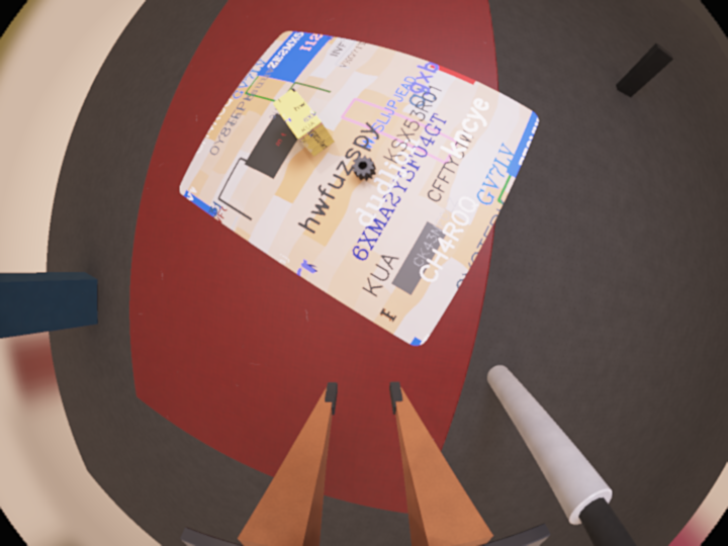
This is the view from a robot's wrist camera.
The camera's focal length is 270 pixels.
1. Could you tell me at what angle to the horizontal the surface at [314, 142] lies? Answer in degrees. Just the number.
90
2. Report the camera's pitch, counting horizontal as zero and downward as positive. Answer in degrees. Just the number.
80
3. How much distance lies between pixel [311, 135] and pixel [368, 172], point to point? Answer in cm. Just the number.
7.5
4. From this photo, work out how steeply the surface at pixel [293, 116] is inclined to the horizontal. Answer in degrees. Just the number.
0
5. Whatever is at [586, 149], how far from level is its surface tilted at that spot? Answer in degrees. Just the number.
0
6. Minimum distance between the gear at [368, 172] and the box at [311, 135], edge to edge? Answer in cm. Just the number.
4.5
